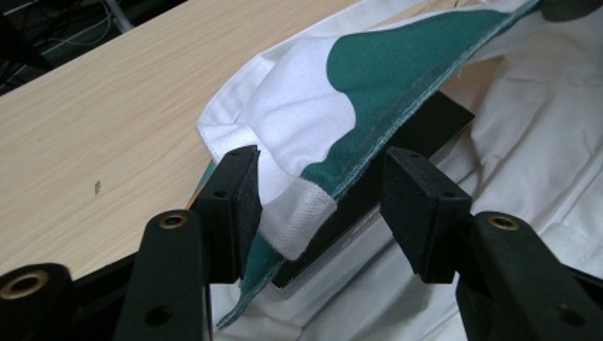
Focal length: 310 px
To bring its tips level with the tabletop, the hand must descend 5.5 in.
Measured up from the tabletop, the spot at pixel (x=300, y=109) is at 4.1 in.
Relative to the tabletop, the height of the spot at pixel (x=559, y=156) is 1.4 in.
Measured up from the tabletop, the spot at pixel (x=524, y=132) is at 1.4 in.
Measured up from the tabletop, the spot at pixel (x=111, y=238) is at 0.0 in.
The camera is 9.3 in above the tabletop.
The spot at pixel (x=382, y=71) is 4.4 in above the tabletop.
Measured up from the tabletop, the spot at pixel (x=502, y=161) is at 1.3 in.
